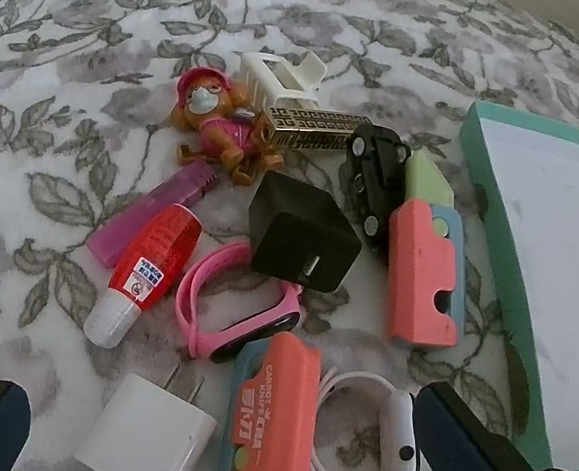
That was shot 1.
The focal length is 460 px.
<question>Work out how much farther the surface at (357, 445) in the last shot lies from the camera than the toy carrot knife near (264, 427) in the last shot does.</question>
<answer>3.0 centimetres.</answer>
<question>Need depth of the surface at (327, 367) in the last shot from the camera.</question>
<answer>20.4 centimetres.</answer>
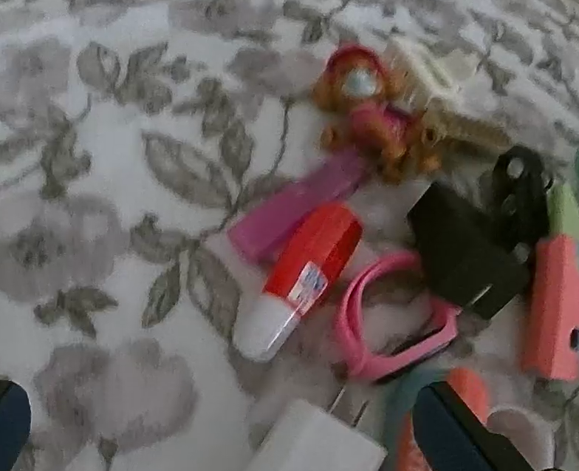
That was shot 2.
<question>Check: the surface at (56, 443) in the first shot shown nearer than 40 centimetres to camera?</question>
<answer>Yep.</answer>
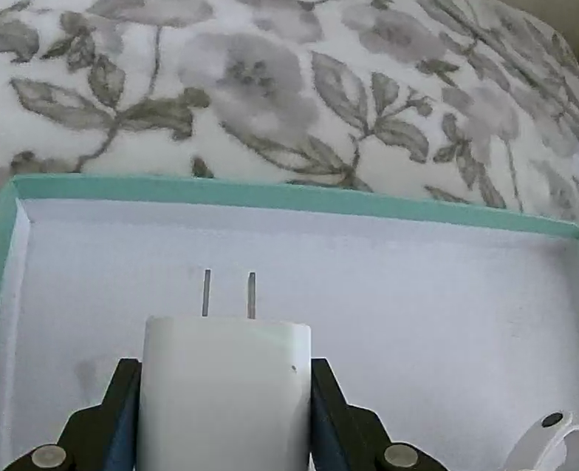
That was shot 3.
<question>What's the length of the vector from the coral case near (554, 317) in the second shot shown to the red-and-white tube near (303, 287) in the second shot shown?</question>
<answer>12.4 centimetres.</answer>
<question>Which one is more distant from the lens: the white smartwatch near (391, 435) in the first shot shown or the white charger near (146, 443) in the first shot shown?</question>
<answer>The white smartwatch.</answer>
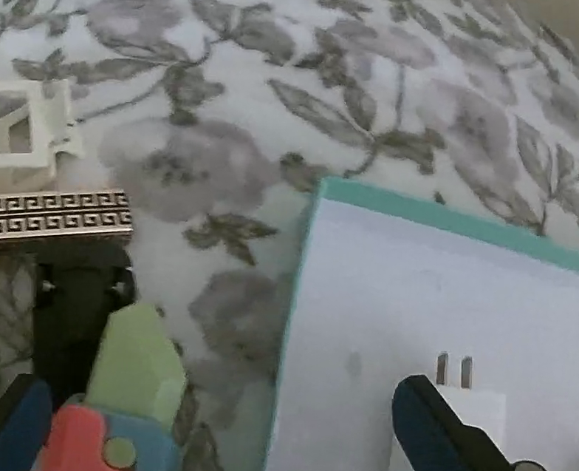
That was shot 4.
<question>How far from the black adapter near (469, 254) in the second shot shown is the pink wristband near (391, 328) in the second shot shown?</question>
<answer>5.2 centimetres.</answer>
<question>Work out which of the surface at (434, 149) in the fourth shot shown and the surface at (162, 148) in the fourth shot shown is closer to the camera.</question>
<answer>The surface at (162, 148) in the fourth shot shown.</answer>
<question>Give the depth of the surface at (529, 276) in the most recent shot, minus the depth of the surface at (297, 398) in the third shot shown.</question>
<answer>11.3 centimetres.</answer>
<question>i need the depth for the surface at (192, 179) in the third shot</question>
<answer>15.6 centimetres.</answer>
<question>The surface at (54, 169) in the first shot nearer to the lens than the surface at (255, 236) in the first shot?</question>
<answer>Nope.</answer>
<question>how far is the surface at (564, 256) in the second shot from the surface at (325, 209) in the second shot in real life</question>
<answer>12.2 centimetres.</answer>
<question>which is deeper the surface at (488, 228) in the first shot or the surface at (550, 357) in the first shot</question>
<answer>The surface at (488, 228) in the first shot.</answer>
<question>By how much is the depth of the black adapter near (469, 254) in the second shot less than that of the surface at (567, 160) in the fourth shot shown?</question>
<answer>9.3 centimetres.</answer>
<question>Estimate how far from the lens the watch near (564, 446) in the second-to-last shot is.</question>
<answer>15.9 centimetres.</answer>
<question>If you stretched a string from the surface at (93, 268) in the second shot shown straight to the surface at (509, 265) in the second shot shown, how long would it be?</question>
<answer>17.9 centimetres.</answer>
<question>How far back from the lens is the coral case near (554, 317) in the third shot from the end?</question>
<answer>18.8 centimetres.</answer>
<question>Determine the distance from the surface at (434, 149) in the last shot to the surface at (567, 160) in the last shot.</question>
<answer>11.1 centimetres.</answer>
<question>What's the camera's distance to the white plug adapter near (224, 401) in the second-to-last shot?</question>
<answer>9.6 centimetres.</answer>
